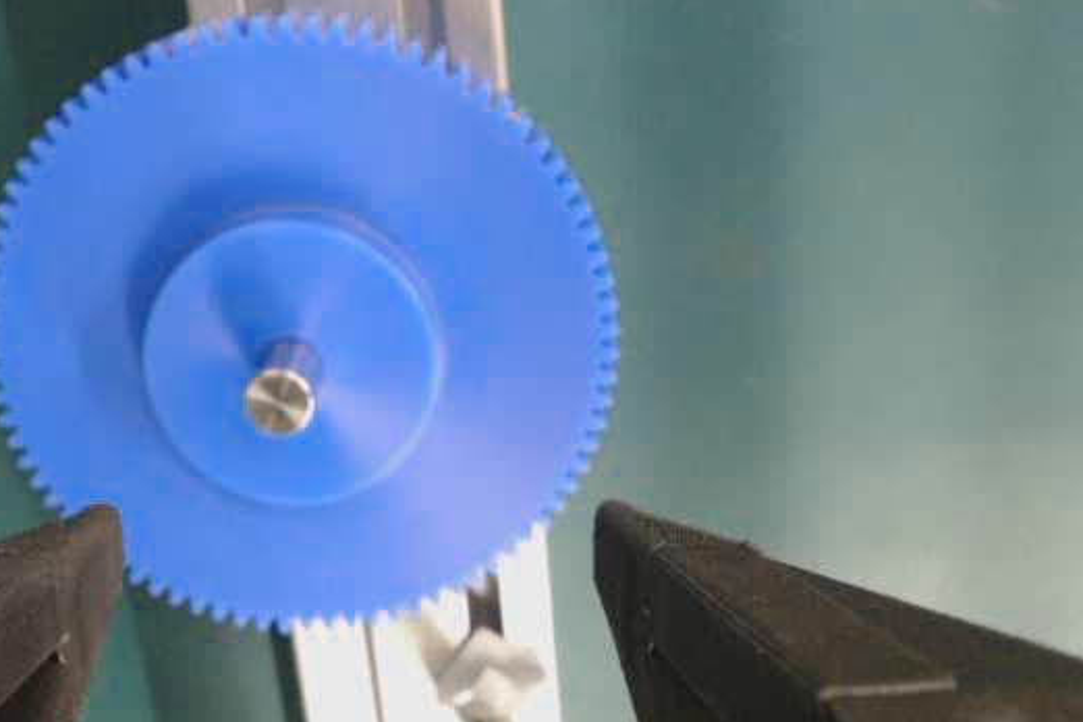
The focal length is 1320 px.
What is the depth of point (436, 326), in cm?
24.3
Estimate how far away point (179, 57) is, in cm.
23.3
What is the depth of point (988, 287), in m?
0.29
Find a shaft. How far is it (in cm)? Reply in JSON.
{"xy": [281, 401], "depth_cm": 22.7}
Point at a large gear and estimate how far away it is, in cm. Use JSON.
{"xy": [299, 322], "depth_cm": 23.8}
